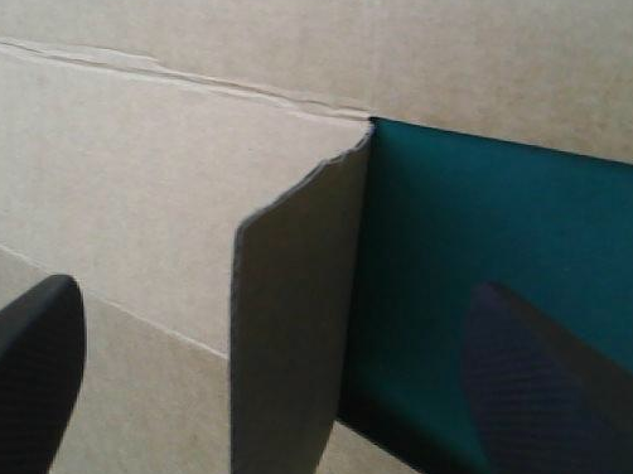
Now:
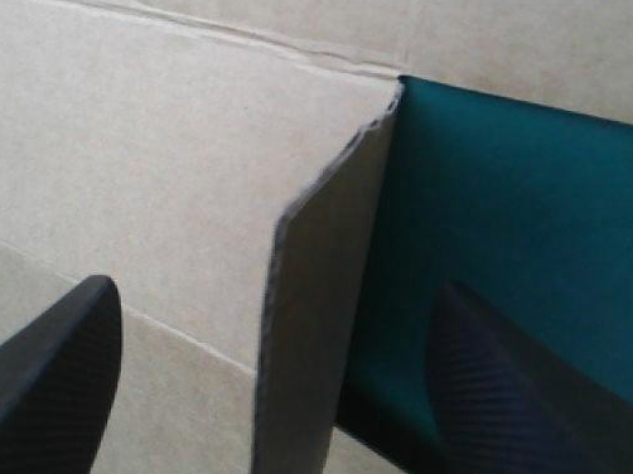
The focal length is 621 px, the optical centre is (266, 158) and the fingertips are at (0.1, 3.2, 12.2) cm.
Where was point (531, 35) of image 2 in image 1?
[466, 81]
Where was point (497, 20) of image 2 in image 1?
[439, 70]
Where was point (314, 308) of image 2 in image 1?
[289, 304]
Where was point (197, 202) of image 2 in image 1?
[214, 231]
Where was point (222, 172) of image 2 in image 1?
[233, 203]
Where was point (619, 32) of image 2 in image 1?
[532, 75]
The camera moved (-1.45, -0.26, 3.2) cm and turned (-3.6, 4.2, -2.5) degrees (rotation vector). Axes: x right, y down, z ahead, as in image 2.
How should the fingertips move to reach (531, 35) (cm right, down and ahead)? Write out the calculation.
Match in image 1: (466, 81)
Lens distortion: small
Corrected for the turn = (466, 81) rotated by (3.6, -4.2, 2.5) degrees = (422, 51)
Shift in x = 422 - 531 = -109 px
Pixels from centre = 422 - 266 = 156 px
Depth = (focal length · move right - pixels from centre · move ahead) / shift = (621 · (-1.45) - 156 · 3.2) / (-109) = (-900.45 - 499.2) / (-109) = -1399.65 / (-109) = 12.8 cm
Right of the camera = (x - centre x) · depth / focal length = (531 - 266) · 12.8 / 621 = 5.5 cm
Down from the camera = (y - centre y) · depth / focal length = (35 - 158) · 12.8 / 621 = -2.5 cm
Offset = (right, down, depth) - fingertips = (5.5, -2.5, 12.8) - (0.1, 3.2, 12.2) = (5.4, -5.7, 0.6) cm
Between the fingers? no
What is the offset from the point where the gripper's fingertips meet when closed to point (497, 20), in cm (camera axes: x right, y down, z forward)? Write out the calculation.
Match in image 1: (439, 70)
Lens distortion: small
Corrected for the turn = (439, 70) rotated by (3.6, -4.2, 2.5) degrees = (397, 38)
Shift in x = 397 - 497 = -100 px
Pixels from centre = 397 - 266 = 131 px
Depth = (focal length · move right - pixels from centre · move ahead) / shift = (621 · (-1.45) - 131 · 3.2) / (-100) = (-900.45 - 419.2) / (-100) = -1319.65 / (-100) = 13.2 cm
Right of the camera = (x - centre x) · depth / focal length = (497 - 266) · 13.2 / 621 = 4.9 cm
Down from the camera = (y - centre y) · depth / focal length = (20 - 158) · 13.2 / 621 = -2.9 cm
Offset = (right, down, depth) - fingertips = (4.9, -2.9, 13.2) - (0.1, 3.2, 12.2) = (4.8, -6.1, 1.0) cm
Between the fingers? no
